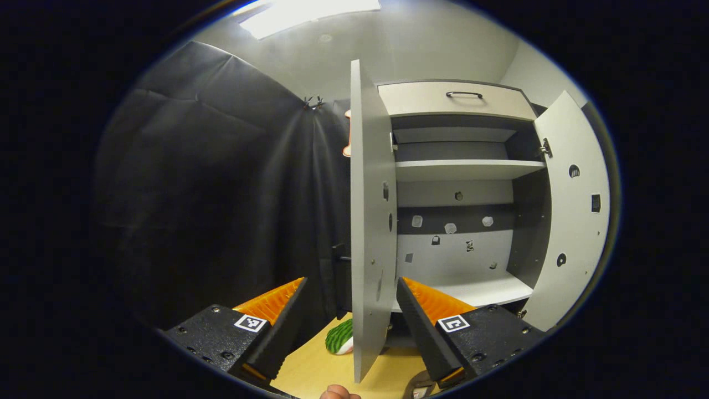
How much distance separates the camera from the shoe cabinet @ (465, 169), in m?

Around 0.426m.

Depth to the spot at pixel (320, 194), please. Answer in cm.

Around 80.4cm.

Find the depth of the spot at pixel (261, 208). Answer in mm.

Around 544mm.

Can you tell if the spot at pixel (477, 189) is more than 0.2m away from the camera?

Yep.

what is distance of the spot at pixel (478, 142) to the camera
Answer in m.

Around 0.549m.

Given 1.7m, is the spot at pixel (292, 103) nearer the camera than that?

Yep.

